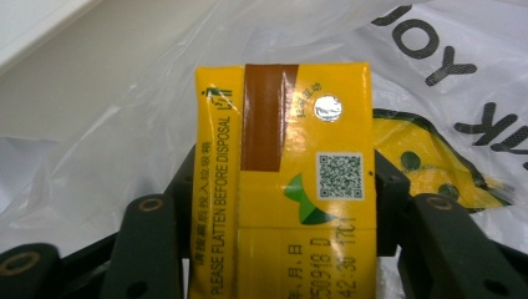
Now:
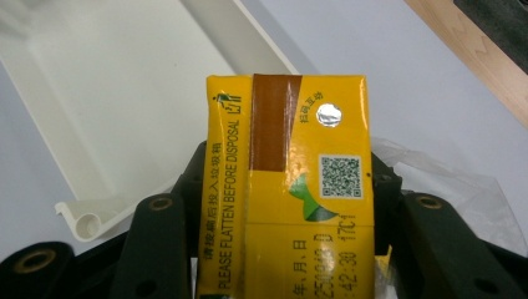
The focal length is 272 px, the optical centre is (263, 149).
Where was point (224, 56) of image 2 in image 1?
out of view
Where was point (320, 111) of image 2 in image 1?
moved
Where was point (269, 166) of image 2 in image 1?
moved
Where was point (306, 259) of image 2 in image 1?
moved
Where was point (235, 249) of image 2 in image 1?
moved
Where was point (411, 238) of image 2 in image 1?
on the gripper
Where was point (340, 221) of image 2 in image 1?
moved
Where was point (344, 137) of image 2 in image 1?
moved
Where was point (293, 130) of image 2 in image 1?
moved
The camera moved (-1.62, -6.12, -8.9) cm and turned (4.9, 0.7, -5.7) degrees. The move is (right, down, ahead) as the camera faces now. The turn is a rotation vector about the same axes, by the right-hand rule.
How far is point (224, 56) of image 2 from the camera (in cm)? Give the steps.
Match in image 1: out of view, so can't triangulate
Depth by eye ≈ 29.3 cm
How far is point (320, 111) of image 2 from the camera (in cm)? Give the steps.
Match in image 1: it moved, so can't triangulate
Depth by eye ≈ 7.6 cm
